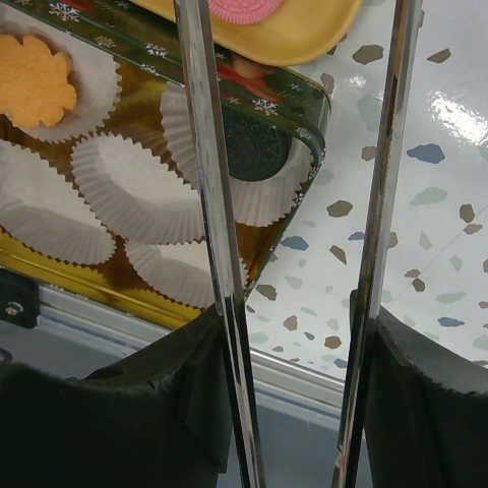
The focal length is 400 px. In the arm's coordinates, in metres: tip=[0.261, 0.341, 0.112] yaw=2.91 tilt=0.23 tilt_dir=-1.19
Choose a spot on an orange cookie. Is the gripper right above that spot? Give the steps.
Orange cookie: pixel (29, 88)
Going straight down, the gripper lands at: (323, 167)
Gap right in the image ≈ -0.146 m
Gap up in the image ≈ 0.047 m
Image right, in the arm's axes = (cos(yaw), sin(yaw)) = (cos(2.91), sin(2.91)) = (-0.973, 0.230)
Image up, in the arm's axes = (-sin(yaw), cos(yaw)) = (-0.230, -0.973)
Move = gap right × image right + gap up × image up = -0.146 × (-0.973, 0.230) + 0.047 × (-0.230, -0.973) = (0.131, -0.079) m
Target = tip + move = (0.261, 0.341) + (0.131, -0.079) = (0.392, 0.262) m
Distance to move = √(0.131² + (-0.079)²) = 0.153 m
Lined up (within 0.02 m)? 0.153 ≥ 0.02, so no
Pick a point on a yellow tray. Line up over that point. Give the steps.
Yellow tray: pixel (305, 27)
Going straight down, the gripper lands at: (323, 167)
Gap right in the image ≈ -0.010 m
Gap up in the image ≈ 0.074 m
Image right, in the arm's axes = (cos(yaw), sin(yaw)) = (cos(2.91), sin(2.91)) = (-0.973, 0.230)
Image up, in the arm's axes = (-sin(yaw), cos(yaw)) = (-0.230, -0.973)
Move = gap right × image right + gap up × image up = -0.010 × (-0.973, 0.230) + 0.074 × (-0.230, -0.973) = (-0.007, -0.074) m
Target = tip + move = (0.261, 0.341) + (-0.007, -0.074) = (0.254, 0.267) m
Distance to move = √((-0.007)² + (-0.074)²) = 0.074 m
Already lined up (within 0.02 m)? 0.074 ≥ 0.02, so no
